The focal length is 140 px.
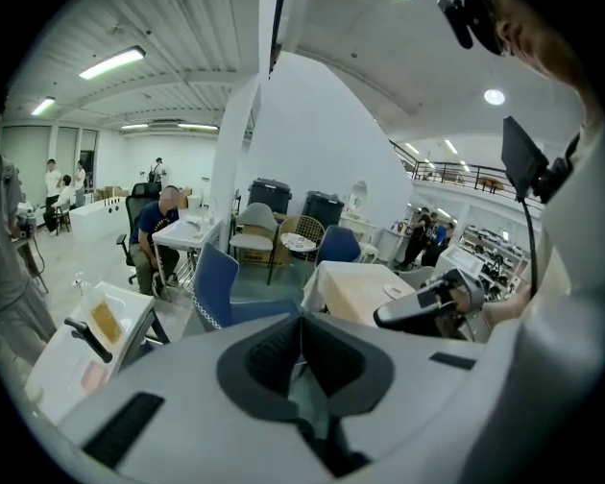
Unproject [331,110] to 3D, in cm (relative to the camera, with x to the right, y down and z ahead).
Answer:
(54.4, -240.0, 208.2)

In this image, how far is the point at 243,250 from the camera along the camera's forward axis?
1.744m

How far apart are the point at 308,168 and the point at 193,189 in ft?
13.543

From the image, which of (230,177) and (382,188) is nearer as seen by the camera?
(230,177)

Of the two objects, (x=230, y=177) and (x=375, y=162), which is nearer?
(x=230, y=177)

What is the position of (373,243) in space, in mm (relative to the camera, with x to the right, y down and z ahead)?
(1697, 35, 3285)

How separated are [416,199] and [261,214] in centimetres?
504.5

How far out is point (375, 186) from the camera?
2862 mm

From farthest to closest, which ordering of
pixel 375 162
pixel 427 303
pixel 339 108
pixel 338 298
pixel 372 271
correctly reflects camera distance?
1. pixel 375 162
2. pixel 339 108
3. pixel 372 271
4. pixel 338 298
5. pixel 427 303

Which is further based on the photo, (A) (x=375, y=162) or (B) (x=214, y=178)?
(A) (x=375, y=162)

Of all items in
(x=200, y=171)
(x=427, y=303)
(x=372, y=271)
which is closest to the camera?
(x=427, y=303)

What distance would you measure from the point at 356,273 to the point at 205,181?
5301mm

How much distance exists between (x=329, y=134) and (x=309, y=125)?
0.407 metres

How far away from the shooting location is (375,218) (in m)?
3.134

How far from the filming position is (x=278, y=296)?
1.395 metres

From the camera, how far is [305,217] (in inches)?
83.18

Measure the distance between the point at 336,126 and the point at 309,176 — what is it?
1103mm

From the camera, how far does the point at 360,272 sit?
0.907 m

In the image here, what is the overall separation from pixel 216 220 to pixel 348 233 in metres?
1.428

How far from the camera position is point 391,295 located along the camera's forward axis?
722mm

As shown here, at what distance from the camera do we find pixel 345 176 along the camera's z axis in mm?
2632

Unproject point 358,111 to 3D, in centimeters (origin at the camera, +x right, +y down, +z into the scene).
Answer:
(110.7, -254.5, 215.6)

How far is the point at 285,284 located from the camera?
1.592 metres
